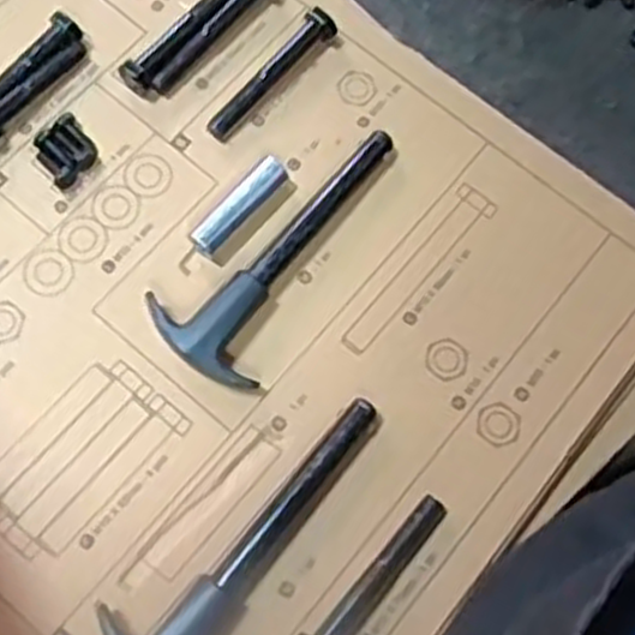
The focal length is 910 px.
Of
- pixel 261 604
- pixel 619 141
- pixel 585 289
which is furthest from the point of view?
pixel 619 141

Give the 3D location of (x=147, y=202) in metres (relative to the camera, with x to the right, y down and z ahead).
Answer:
(-0.074, -0.050, 0.399)

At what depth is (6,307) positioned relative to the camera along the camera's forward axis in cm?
38.4

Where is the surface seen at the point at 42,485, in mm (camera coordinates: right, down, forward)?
(-107, 65, 365)

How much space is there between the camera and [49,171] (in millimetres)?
401

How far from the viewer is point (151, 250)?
0.393 metres

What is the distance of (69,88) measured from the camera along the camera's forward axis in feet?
1.358

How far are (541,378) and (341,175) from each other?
0.121m

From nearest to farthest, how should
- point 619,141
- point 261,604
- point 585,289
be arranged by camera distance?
1. point 261,604
2. point 585,289
3. point 619,141

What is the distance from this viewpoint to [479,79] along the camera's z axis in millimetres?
440

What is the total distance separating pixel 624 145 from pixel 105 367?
0.261 meters

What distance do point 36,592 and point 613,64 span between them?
35.0cm

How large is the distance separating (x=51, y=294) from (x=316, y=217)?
116 millimetres

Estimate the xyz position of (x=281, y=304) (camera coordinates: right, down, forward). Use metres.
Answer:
(-0.015, -0.006, 0.387)

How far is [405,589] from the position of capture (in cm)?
35.8

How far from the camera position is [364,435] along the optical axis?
36.8 cm

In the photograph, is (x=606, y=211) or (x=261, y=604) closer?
(x=261, y=604)

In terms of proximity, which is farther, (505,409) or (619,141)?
(619,141)

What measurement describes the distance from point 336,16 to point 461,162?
0.094 metres

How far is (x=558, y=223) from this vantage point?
39.9cm

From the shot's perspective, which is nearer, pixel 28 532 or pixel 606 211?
pixel 28 532

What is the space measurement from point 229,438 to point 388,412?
0.213ft

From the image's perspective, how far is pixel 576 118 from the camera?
43.3 cm
